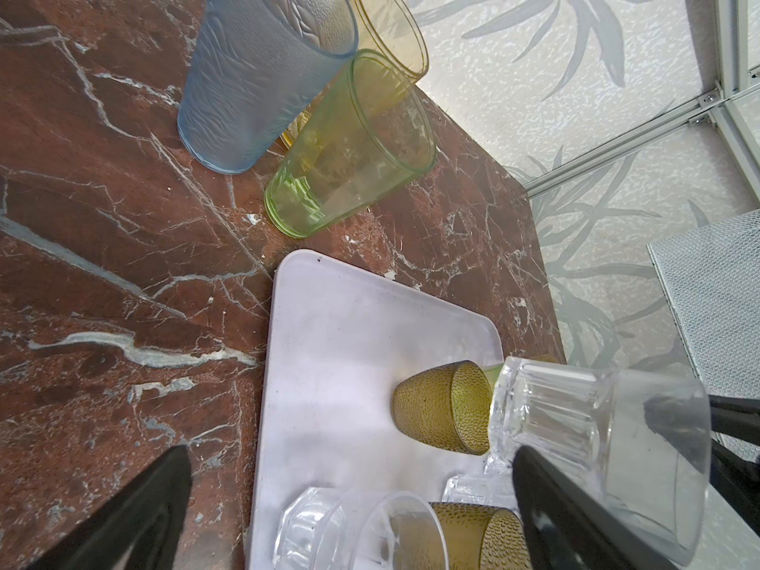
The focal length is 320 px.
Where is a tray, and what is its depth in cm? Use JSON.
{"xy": [357, 331], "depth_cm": 32.3}
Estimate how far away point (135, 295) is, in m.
0.207
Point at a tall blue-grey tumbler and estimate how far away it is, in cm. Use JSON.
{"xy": [272, 50], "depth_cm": 17.2}
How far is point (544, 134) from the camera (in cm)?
73.9
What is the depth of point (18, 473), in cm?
15.6
